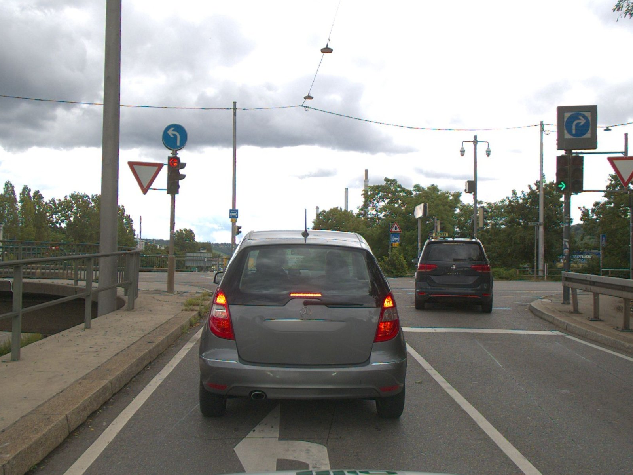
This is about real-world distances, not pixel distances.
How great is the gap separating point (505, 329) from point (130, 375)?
7.26 meters

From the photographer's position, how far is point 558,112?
15.5 meters

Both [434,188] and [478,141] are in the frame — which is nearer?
[478,141]

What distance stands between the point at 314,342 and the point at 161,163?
1124cm

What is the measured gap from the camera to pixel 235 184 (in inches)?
1821

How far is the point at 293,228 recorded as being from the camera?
6119 mm

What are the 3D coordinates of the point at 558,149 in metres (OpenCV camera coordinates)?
(5.83, -2.03, 15.44)

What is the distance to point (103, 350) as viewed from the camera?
734 cm

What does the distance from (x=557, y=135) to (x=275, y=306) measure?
1247cm

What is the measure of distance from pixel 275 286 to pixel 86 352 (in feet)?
10.5

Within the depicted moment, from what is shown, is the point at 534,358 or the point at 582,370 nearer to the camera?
the point at 582,370

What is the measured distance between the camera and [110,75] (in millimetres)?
11505

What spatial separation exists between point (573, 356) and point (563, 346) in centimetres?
77

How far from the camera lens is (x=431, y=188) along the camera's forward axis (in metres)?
61.1

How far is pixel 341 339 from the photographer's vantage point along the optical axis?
5.03 metres

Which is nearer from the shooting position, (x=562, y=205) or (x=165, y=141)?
(x=165, y=141)

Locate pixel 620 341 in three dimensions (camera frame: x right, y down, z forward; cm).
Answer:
(461, 149, 971)

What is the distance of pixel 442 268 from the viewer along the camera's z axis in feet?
45.7

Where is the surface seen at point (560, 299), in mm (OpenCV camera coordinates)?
(6339, 1542, 16687)

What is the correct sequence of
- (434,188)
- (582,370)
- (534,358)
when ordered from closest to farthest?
1. (582,370)
2. (534,358)
3. (434,188)

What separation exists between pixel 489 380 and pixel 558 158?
965cm

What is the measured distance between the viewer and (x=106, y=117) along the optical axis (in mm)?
11503

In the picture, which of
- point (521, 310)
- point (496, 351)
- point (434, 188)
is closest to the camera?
point (496, 351)
